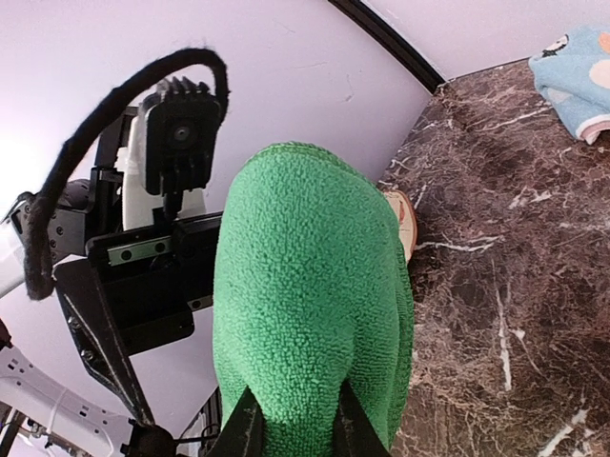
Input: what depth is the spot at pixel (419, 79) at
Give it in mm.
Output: That's 565 mm.
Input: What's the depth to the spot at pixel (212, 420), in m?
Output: Looks like 0.509 m.
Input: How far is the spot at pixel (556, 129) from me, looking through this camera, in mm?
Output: That's 243 mm.
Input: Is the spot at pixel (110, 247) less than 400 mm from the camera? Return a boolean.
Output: True
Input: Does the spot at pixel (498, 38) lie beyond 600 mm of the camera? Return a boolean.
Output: False
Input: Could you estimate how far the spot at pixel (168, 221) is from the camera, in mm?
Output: 176 mm or so.
